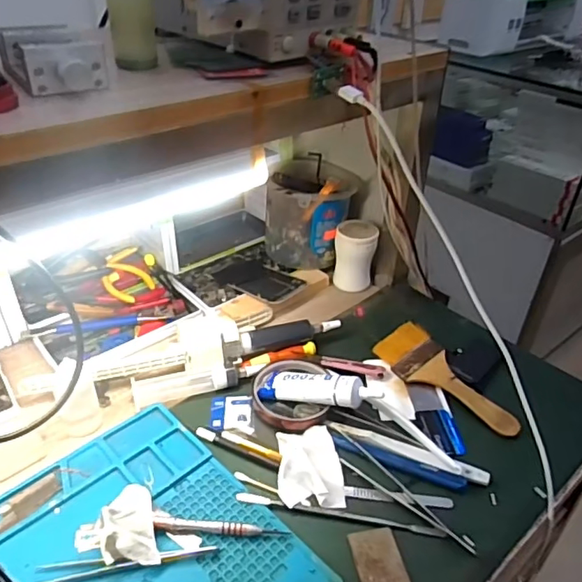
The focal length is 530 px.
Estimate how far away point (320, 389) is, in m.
0.514
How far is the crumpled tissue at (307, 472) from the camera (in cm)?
47.8
